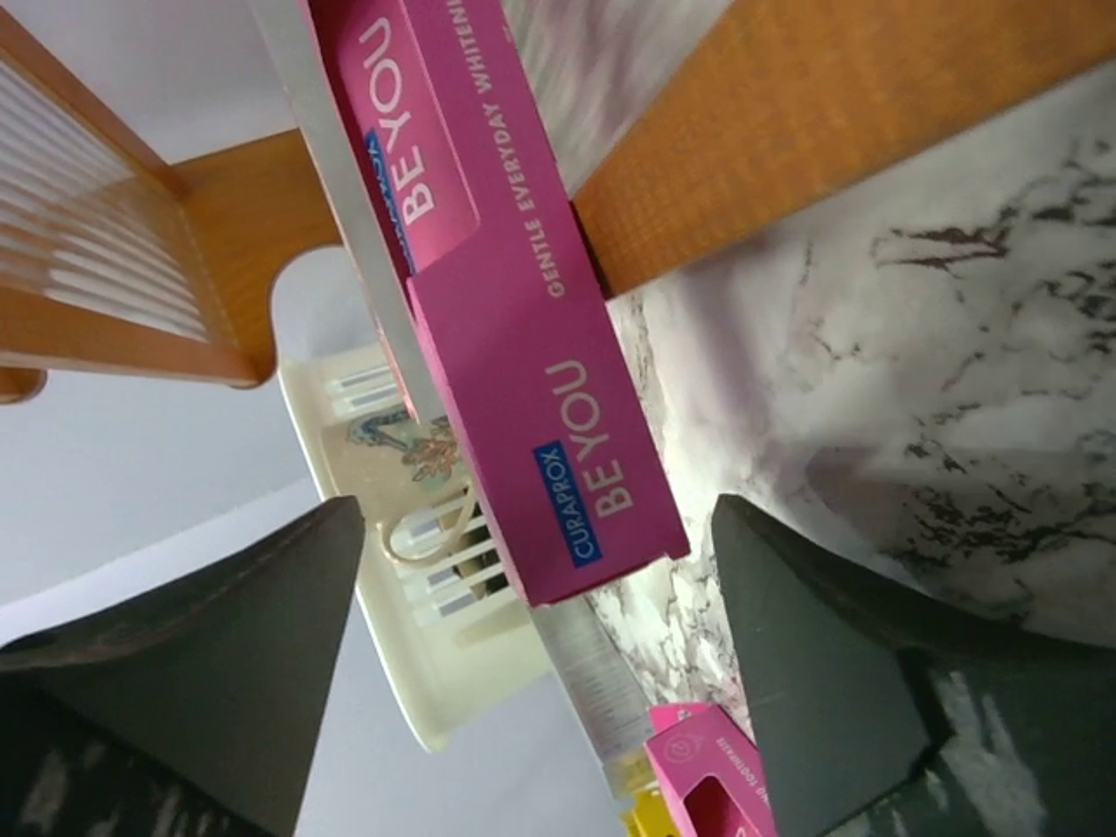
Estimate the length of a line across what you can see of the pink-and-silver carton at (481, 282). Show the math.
Real size ≈ 3.2 cm
Edge pixels: (411, 307), (585, 246)
Apparent size = √((585 - 411)² + (307 - 246)²) = 184 px
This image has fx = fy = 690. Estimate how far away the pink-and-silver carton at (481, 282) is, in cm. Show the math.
Distance from the camera = focal length × real size / apparent size = 690 × 3.2 / 184 = 12.0 cm
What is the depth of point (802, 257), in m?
0.107
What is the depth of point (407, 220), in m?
0.133
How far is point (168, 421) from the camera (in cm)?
70.7
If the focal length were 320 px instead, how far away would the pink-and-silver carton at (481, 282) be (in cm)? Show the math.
Distance from the camera = focal length × real size / apparent size = 320 × 3.2 / 184 = 5.6 cm
